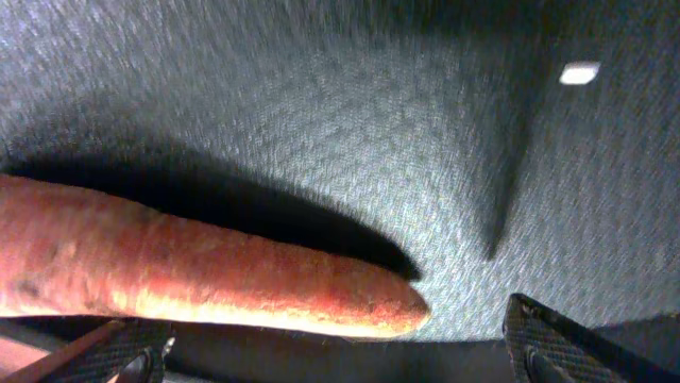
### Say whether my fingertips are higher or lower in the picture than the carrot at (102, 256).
lower

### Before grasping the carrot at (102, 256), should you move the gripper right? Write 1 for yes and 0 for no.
0

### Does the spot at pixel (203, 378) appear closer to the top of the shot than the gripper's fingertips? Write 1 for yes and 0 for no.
0

